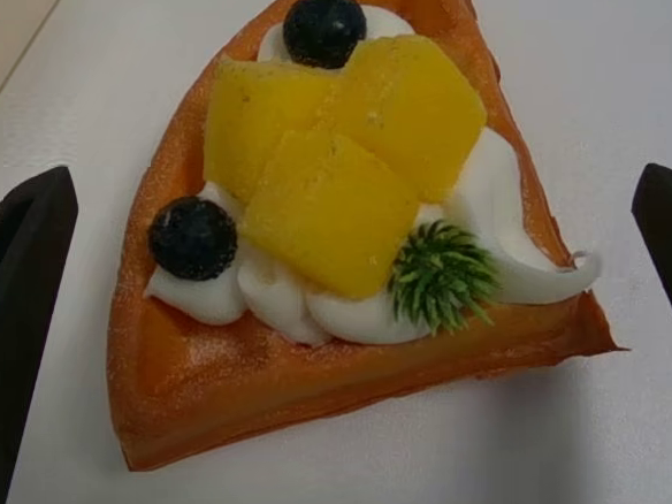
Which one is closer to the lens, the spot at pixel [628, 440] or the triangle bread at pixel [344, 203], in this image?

triangle bread at pixel [344, 203]

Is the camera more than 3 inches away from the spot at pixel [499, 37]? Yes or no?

Yes.

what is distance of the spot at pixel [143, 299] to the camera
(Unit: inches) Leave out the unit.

4.7

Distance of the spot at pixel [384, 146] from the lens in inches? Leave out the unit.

4.3

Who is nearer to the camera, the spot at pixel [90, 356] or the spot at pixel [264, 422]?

spot at pixel [264, 422]

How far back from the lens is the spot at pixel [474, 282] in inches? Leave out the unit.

4.5

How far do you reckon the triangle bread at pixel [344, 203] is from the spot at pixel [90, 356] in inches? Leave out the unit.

2.9

